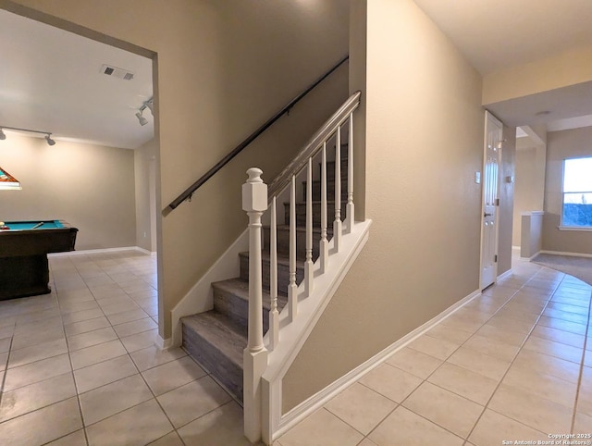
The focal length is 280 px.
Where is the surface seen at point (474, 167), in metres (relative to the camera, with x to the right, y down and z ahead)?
(1.93, -0.59, 3.00)

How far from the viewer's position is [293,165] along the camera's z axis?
4.40ft

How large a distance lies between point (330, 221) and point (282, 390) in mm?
1330

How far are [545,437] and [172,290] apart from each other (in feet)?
7.26

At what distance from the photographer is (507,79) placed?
2867 mm

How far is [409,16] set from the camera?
195 centimetres

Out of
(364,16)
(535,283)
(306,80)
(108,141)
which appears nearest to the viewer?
(364,16)

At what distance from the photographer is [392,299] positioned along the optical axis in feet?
6.35

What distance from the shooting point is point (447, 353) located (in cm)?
196

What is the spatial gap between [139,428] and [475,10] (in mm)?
3294

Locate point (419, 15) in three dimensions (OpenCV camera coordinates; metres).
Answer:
(0.91, -1.53, 2.04)

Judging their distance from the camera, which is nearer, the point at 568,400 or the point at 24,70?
the point at 568,400

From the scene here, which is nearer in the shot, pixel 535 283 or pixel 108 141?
pixel 535 283

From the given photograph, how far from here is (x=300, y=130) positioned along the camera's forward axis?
2900mm

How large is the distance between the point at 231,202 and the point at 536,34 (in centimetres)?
284

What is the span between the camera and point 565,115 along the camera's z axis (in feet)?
10.8

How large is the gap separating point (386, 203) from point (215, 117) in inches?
58.3

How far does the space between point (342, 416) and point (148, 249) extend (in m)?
5.99

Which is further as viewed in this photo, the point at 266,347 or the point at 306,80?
the point at 306,80

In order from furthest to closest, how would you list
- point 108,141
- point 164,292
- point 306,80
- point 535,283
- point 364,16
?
point 108,141 → point 535,283 → point 306,80 → point 164,292 → point 364,16

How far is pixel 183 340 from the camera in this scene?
2.04 meters

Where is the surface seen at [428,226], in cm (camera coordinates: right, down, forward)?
(109, 3, 227)

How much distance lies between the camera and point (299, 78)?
2.86m
